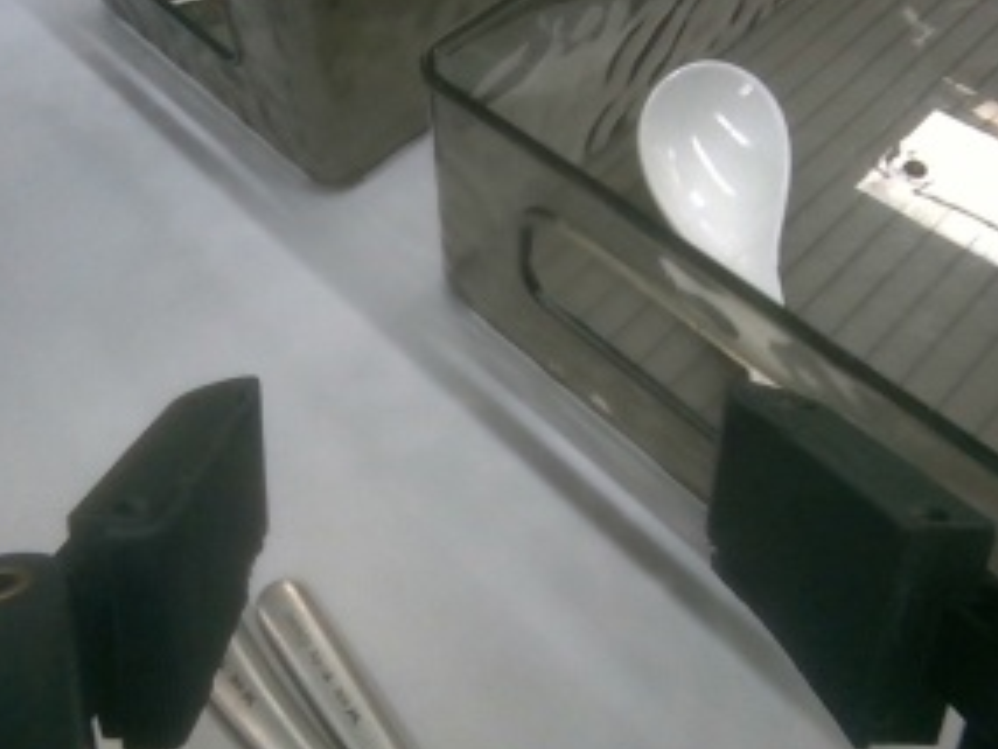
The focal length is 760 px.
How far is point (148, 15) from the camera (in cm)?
26.2
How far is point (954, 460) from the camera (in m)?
0.111
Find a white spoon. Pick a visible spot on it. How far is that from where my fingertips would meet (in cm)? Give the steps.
Where the fingertips would meet: pixel (479, 422), depth ≈ 11.2 cm
White spoon: pixel (723, 159), depth ≈ 21.5 cm
Ahead = object depth - fingertip depth = 21.5 - 11.2 = 10.3 cm
Right of the fingertips ≈ 7.7 cm
Down from the fingertips ≈ -6.8 cm
Distance = √(ahead² + right² + down²) = √(10.3² + 7.7² + (-6.8)²) = 14.5 cm
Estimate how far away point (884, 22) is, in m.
0.260
